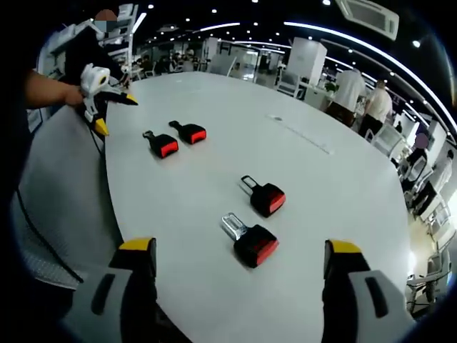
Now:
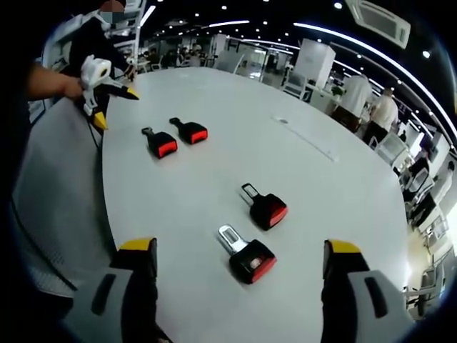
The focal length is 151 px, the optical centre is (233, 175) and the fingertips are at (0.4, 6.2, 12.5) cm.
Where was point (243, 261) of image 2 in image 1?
[247, 244]
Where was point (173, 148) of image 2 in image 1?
[174, 148]
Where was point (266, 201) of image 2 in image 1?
[265, 190]
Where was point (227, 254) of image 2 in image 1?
[231, 240]
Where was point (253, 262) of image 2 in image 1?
[256, 245]
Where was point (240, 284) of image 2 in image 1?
[244, 267]
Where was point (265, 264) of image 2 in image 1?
[268, 247]
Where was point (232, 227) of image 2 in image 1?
[234, 215]
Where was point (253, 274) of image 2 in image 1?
[257, 256]
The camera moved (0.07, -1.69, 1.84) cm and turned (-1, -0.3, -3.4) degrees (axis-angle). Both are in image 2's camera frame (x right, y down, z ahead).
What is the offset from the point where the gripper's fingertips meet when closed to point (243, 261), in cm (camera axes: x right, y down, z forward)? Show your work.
In image 1: (247, 244)
Lens distortion: too large to triangulate
Depth ≈ 15.7 cm
Right of the camera ≈ 1.2 cm
Down from the camera ≈ 10.1 cm
From the fingertips = (right, down, depth) − fingertips = (1.2, 10.1, 15.7) − (0.4, 6.2, 12.5) = (0.8, 3.9, 3.2) cm
Between the fingers? no
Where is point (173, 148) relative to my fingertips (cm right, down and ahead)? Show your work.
In image 1: (174, 148)
Lens distortion: small
Without the rotation = (174, 148) rotated by (1, 0.3, 3.4) degrees = (176, 142)
Disparity in y = 142 − 148 = -6 px, too small to triangulate
Depth ≈ 29.2 cm
Right of the camera ≈ -12.6 cm
Down from the camera ≈ -5.5 cm
From the fingertips = (right, down, depth) − fingertips = (-12.6, -5.5, 29.2) − (0.4, 6.2, 12.5) = (-13.0, -11.7, 16.7) cm
Between the fingers? no
